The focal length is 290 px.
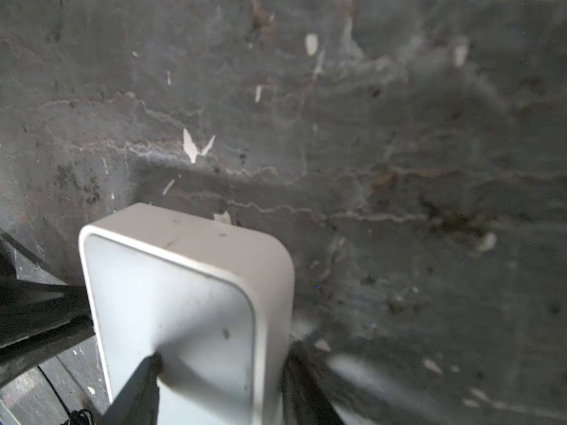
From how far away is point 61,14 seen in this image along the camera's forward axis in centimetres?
8.5

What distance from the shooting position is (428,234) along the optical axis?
0.236 feet

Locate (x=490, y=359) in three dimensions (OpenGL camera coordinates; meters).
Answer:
(0.045, -0.031, -0.077)

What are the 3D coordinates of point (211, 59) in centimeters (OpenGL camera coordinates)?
(-2.0, 3.9, -7.4)

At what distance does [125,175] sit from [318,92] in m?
0.07

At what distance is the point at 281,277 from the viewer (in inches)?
3.03

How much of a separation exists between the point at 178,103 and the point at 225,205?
0.106 feet

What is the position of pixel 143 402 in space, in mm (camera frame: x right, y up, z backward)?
(-36, -46, -69)

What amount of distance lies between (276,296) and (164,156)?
0.06 meters

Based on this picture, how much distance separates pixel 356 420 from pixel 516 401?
40 millimetres

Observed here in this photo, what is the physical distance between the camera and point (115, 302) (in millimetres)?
85

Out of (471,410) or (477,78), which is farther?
(471,410)

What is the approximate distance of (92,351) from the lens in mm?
150

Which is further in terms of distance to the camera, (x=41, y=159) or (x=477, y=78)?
(x=41, y=159)

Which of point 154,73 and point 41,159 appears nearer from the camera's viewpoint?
point 154,73

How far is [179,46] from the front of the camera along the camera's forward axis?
7.5cm

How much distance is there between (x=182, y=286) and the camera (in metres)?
0.07

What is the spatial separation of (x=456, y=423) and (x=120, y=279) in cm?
9.8

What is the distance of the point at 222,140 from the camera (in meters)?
0.08

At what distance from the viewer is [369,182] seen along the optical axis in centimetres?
7.2

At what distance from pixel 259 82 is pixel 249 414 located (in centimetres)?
8.3

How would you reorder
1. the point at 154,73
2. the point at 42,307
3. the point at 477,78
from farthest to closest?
the point at 42,307 → the point at 154,73 → the point at 477,78

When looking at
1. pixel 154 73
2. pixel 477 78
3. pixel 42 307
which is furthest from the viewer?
pixel 42 307
